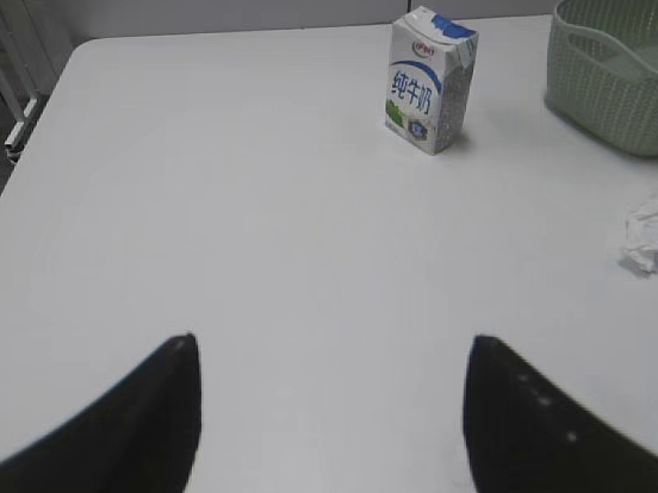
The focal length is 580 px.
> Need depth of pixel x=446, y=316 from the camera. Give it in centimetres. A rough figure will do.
41 centimetres.
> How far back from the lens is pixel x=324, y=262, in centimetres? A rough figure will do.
44 centimetres.
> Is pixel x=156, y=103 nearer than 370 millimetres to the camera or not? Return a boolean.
False
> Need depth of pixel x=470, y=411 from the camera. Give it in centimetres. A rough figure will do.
12 centimetres.
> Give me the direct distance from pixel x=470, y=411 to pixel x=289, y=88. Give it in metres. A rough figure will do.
0.52 metres.
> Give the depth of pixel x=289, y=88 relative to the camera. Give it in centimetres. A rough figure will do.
60 centimetres.
